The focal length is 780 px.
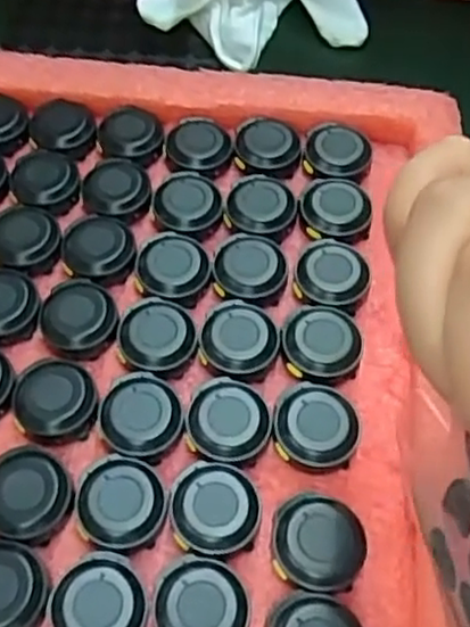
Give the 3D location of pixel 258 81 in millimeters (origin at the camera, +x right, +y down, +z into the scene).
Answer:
(11, -106, 352)

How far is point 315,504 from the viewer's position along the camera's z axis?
0.259 metres

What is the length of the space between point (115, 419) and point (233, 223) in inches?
3.85

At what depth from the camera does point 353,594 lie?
25.6cm

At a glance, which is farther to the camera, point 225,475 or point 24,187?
point 24,187

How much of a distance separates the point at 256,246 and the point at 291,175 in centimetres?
5.1

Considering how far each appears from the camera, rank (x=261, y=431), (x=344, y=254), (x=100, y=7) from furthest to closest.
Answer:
1. (x=100, y=7)
2. (x=344, y=254)
3. (x=261, y=431)

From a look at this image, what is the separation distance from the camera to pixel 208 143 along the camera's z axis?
337 millimetres

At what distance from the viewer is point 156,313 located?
0.964 ft

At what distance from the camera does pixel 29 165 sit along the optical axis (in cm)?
32.8

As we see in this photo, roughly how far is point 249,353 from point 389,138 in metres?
0.133

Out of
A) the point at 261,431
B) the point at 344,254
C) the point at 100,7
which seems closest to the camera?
the point at 261,431

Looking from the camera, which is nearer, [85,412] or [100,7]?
[85,412]

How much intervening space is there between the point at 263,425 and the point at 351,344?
0.146 feet

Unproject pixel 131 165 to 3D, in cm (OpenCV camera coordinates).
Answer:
(-4.5, -6.4, 33.5)

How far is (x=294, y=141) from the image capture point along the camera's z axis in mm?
341

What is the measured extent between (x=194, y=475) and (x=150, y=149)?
0.486 feet

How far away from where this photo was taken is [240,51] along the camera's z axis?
39.5cm

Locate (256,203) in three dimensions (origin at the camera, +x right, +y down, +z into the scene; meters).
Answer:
(0.009, -0.046, 0.322)

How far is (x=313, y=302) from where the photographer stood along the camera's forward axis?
0.301 m

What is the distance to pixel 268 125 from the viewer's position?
0.345m

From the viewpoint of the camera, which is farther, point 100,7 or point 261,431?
point 100,7

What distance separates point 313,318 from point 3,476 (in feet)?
0.403
